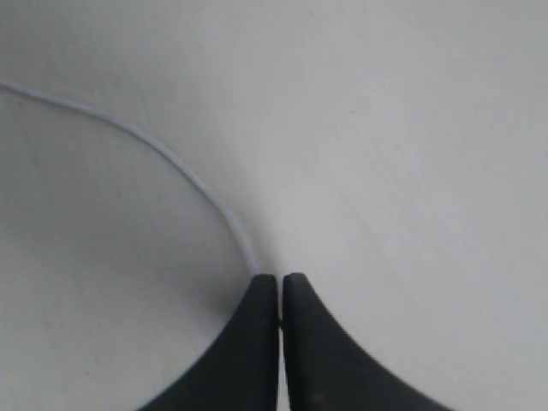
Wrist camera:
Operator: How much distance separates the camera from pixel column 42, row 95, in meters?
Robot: 0.123 m.
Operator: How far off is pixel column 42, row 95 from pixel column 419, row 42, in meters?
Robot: 0.138 m.
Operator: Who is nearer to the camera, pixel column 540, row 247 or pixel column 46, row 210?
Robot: Pixel column 46, row 210.
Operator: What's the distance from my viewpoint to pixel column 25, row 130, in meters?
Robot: 0.121 m.
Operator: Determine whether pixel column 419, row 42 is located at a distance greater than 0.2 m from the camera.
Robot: No.
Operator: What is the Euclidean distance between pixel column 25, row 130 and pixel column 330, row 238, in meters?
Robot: 0.098 m.
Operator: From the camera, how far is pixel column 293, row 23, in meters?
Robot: 0.155 m.
